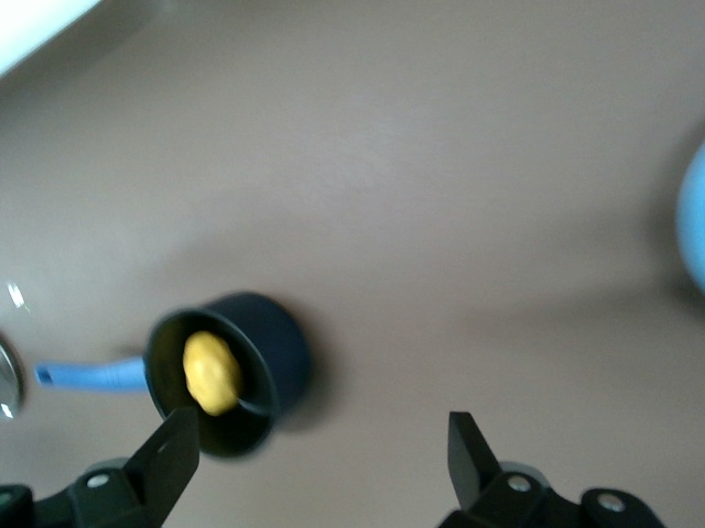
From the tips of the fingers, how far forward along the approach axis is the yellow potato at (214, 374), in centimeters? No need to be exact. It's 29 centimeters.
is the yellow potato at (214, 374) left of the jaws yes
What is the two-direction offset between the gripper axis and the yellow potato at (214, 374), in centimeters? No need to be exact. Shift 14 centimeters to the left and 9 centimeters down.
